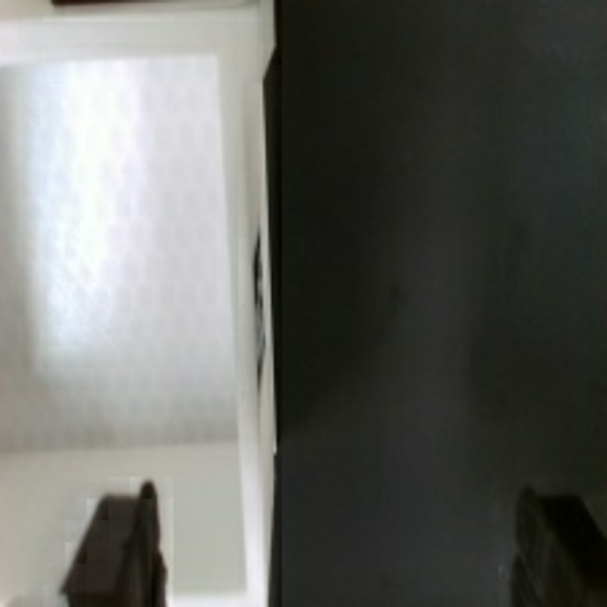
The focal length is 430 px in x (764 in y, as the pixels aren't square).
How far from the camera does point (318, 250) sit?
0.446 ft

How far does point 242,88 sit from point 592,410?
0.138 m

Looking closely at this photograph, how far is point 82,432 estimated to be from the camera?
14.7 centimetres

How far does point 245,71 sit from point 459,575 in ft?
0.454

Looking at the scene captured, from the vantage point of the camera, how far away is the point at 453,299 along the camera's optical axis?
140mm

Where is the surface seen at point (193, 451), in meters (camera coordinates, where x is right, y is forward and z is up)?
(-0.039, 0.145, -0.029)

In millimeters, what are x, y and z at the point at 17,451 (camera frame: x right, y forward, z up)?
(-101, 149, -30)

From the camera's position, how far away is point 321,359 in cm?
14.4

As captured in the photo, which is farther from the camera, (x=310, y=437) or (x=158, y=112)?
(x=310, y=437)

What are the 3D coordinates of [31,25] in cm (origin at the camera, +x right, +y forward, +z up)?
(-5.1, 7.8, 2.8)

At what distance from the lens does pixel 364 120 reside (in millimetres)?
127

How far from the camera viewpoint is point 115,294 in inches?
5.38

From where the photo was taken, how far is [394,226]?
0.134m

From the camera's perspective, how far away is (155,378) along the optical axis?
0.143m

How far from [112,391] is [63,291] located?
24 millimetres

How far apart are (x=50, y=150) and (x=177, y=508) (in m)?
0.071

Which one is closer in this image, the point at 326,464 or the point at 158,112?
the point at 158,112

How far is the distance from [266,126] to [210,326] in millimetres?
41

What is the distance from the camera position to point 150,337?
14.0 centimetres

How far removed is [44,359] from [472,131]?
142 mm
